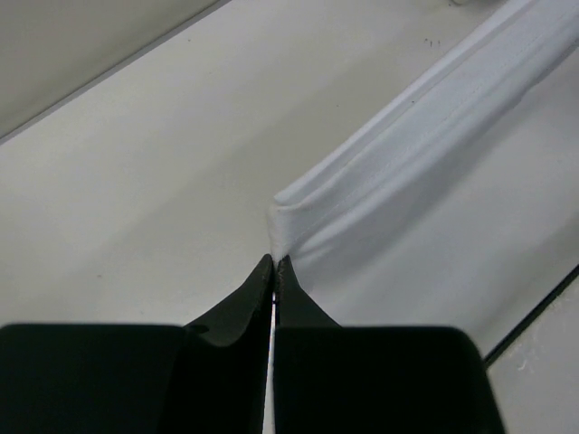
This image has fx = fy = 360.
Prompt: Depth order question: does point (72, 262) come after point (71, 367) going away from the camera?
Response: Yes

Prompt: Tell me how far into the scene point (280, 127) sits, measured from the camera. I need it in inches. Digits only.
Response: 22.2

Prompt: Point (404, 29) and point (437, 210): which one is nearer to the camera?
Response: point (437, 210)

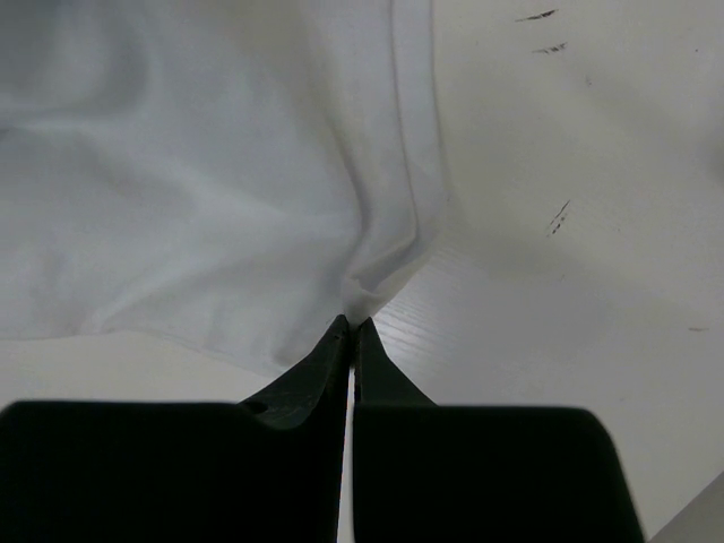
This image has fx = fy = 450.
Prompt: Depth order question: does point (313, 300) come after point (350, 356) going away from the camera?
Response: Yes

Prompt: Tell me how far into the scene point (28, 272) sits, measured from the camera. I need it in inches. Digits only.
Response: 7.5

Prompt: Point (653, 386) and point (179, 328): which one is nearer to the camera?
Response: point (179, 328)

